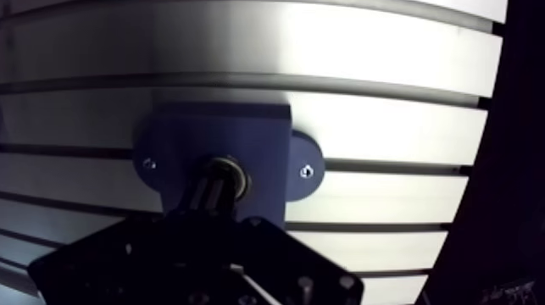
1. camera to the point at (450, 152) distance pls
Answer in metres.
about 0.193 metres
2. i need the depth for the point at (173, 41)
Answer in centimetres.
about 16.8 centimetres
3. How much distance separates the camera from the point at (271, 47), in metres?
about 0.169 metres
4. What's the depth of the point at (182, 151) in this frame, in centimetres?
about 17.6 centimetres
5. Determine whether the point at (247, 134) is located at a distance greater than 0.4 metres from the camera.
no
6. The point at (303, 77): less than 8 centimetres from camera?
no
